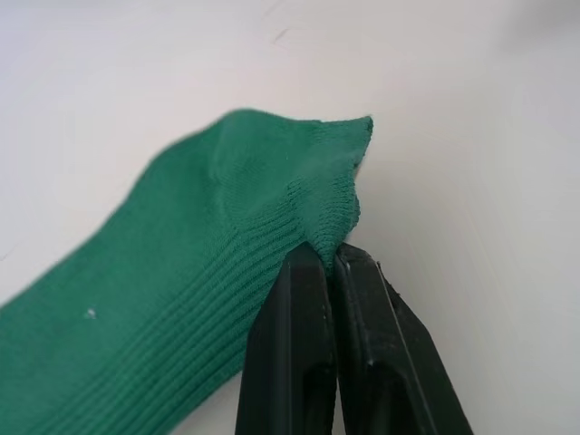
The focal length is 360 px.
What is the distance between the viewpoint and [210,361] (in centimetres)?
8.9

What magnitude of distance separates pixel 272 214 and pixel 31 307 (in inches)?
3.65

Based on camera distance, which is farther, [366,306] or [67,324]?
[67,324]

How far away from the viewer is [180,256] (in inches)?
4.47

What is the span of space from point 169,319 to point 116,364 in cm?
1.8

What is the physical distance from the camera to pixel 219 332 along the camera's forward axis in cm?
9.2

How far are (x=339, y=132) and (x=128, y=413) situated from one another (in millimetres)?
108

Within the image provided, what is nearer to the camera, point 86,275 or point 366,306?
point 366,306

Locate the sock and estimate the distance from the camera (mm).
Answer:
[181, 272], 108 mm

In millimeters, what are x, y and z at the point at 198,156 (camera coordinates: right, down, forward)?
(-37, -24, 146)

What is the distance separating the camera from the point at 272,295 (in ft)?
0.234

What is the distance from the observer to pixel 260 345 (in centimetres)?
6.2

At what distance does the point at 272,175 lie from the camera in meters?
0.127

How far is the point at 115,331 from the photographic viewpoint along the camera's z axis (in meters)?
0.102

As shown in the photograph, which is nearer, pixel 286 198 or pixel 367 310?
pixel 367 310

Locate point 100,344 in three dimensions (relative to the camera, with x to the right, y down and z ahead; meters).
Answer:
(-0.054, 0.036, 0.101)

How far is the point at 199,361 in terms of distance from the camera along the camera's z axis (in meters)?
0.089
